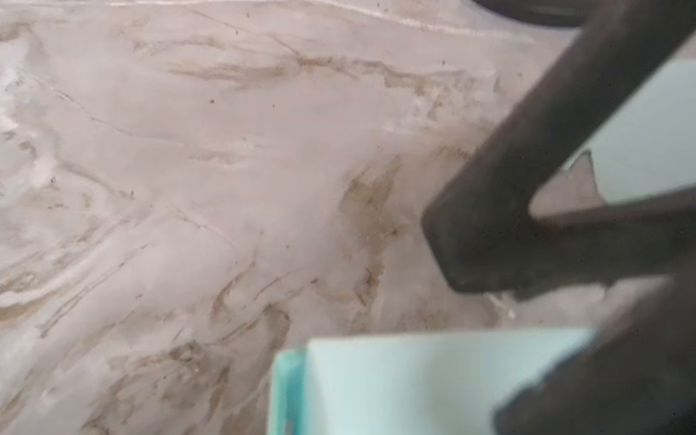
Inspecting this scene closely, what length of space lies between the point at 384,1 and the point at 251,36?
0.403 feet

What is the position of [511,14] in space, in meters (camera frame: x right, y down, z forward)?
(0.120, -0.140, 0.410)

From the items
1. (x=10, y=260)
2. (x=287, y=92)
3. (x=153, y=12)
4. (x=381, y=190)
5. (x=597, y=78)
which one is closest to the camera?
(x=597, y=78)

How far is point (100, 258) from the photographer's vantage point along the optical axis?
0.188 meters

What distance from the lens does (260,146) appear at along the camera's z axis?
0.256m

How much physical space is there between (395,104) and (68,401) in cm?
22.9

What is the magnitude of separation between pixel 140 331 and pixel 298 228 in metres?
0.081

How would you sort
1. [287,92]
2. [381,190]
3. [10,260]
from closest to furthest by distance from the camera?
[10,260]
[381,190]
[287,92]

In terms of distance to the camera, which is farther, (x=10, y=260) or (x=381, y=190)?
(x=381, y=190)

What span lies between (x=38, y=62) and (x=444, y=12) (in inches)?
11.44

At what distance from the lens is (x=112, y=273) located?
18.4cm

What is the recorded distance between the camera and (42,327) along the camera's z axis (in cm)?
16.2

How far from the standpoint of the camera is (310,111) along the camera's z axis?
0.286m

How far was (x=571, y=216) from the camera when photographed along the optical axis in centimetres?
8.3

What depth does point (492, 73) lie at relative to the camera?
1.140ft

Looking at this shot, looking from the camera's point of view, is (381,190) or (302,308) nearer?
(302,308)

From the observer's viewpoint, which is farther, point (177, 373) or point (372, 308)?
point (372, 308)

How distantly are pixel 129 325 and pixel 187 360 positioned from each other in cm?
2.7

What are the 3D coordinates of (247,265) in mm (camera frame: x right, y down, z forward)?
(-42, 19, 198)

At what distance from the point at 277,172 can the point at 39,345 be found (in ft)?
0.421

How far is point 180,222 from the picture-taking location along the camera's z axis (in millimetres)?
209

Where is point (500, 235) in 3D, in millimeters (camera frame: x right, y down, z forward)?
(23, 3, 80)

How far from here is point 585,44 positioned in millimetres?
74
